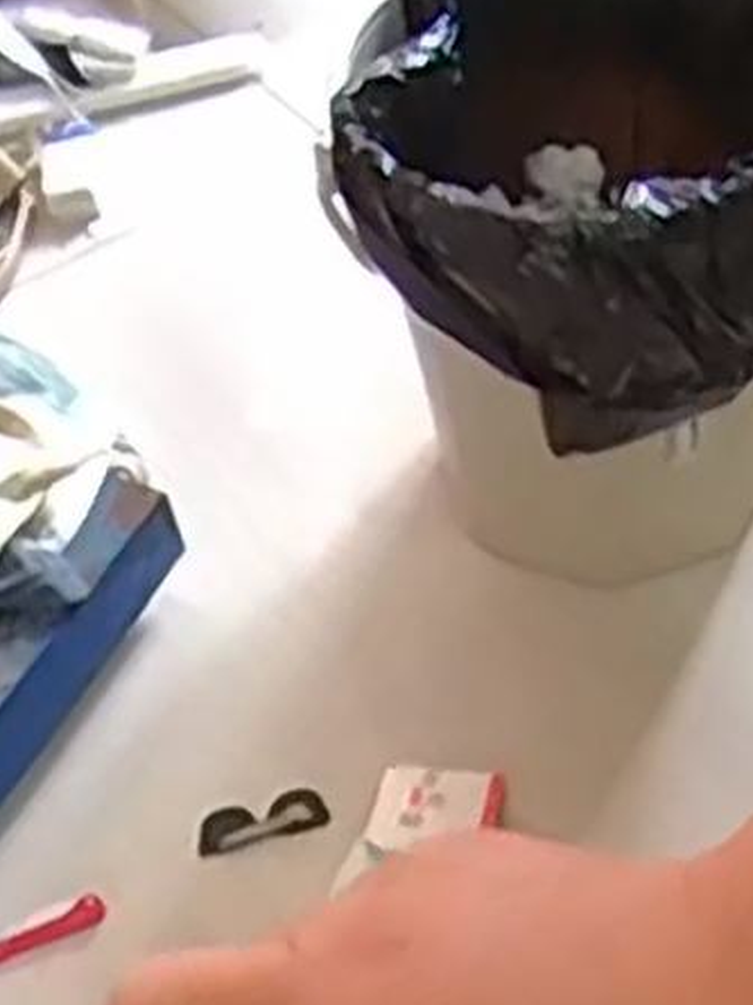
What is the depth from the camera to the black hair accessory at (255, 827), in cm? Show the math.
Opposite edges: (195, 842), (327, 806)
Physical size across the view ≈ 6.6 cm
Size in the image = √((327 − 195)² + (842 − 806)²) = 137 px
Focal length ≈ 1680 px
Depth = focal length × physical size / size in the image = 1680 × 6.6 / 137 = 80.9 cm
